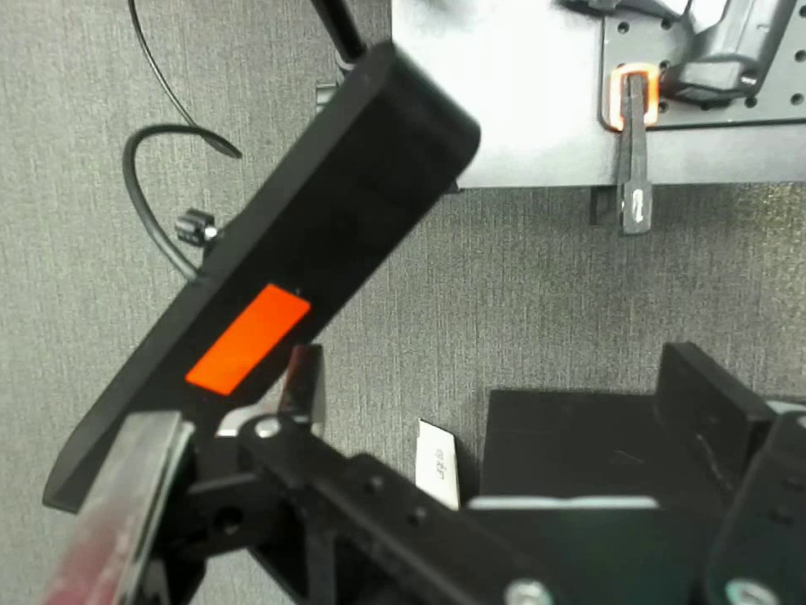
Estimate how far from the lens the orange sticker @ x=274, y=312 is. Write numbers in words.
Seventeen centimetres.
